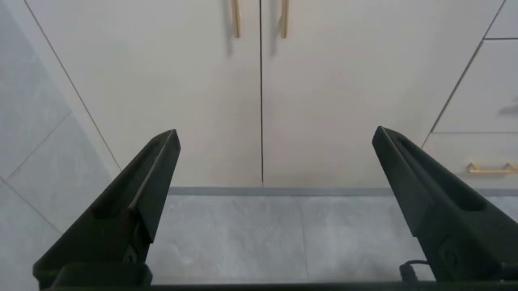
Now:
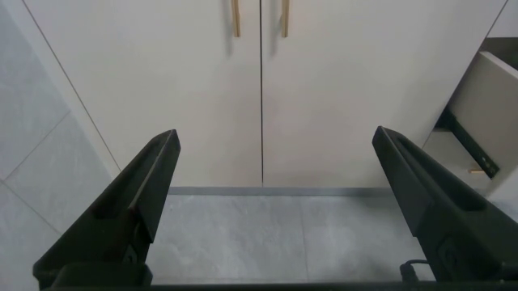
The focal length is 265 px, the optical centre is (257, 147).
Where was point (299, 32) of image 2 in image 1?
[299, 33]
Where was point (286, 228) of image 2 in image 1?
[286, 228]
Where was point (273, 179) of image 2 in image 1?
[273, 179]
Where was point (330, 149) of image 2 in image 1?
[330, 149]
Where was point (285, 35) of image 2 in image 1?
[284, 36]
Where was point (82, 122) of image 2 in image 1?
[83, 122]
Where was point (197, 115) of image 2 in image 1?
[197, 115]
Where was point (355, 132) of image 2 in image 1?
[355, 133]
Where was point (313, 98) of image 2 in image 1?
[313, 98]
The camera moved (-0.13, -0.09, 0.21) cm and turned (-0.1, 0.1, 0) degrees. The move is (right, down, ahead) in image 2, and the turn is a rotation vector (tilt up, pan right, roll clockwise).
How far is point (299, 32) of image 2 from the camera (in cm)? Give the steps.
Match in image 1: (299, 33)
Lens distortion: small
Corrected for the turn = (299, 33) rotated by (0.1, -0.1, 0) degrees = (299, 32)
Parallax in x = 299 − 299 = 0 px, too small to triangulate
Estimated depth ≈ 47.1 cm
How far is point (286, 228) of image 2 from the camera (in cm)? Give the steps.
Match in image 1: (286, 228)
Lens distortion: small
Corrected for the turn = (286, 228) rotated by (0.1, -0.1, 0) degrees = (286, 227)
Parallax in y = 227 − 228 = -1 px, too small to triangulate
Estimated depth ≈ 80.1 cm
